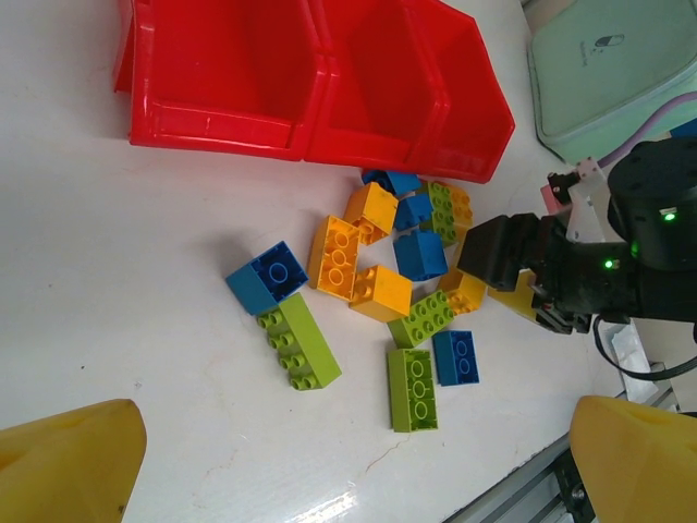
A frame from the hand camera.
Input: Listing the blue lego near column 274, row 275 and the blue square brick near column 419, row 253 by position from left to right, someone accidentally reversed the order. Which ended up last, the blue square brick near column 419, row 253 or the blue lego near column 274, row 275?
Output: the blue lego
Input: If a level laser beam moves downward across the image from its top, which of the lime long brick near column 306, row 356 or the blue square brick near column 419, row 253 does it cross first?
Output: the blue square brick
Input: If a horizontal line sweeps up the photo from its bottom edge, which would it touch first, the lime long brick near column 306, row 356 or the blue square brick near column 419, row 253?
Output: the lime long brick
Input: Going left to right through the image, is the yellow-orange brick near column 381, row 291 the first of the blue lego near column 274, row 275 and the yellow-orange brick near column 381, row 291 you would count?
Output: no
